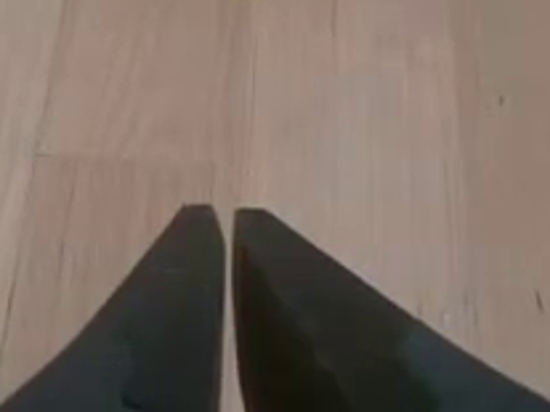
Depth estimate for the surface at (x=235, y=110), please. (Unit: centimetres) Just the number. 19.8
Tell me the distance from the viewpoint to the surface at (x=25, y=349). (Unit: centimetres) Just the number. 17.1
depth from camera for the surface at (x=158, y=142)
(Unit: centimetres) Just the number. 19.3
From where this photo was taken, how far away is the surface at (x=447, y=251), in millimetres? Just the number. 187
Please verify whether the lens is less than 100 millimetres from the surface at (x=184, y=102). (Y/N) N
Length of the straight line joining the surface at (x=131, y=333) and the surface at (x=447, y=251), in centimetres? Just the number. 12.3
